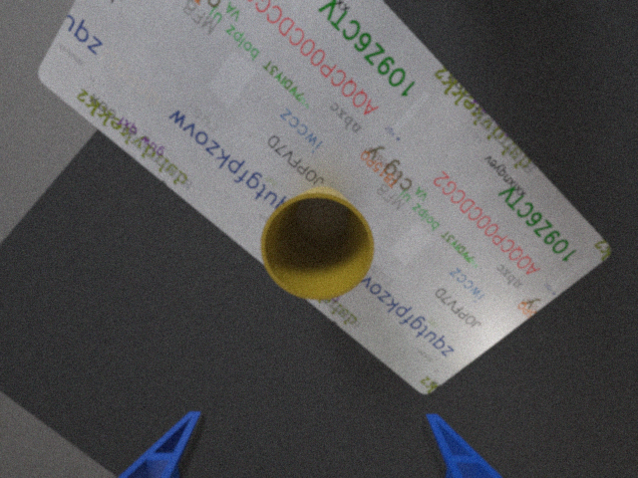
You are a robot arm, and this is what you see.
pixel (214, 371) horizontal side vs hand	Left.
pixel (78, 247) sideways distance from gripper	Left: 24 cm.
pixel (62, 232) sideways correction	Left: 25 cm.
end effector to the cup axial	22 cm.
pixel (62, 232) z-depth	34 cm.
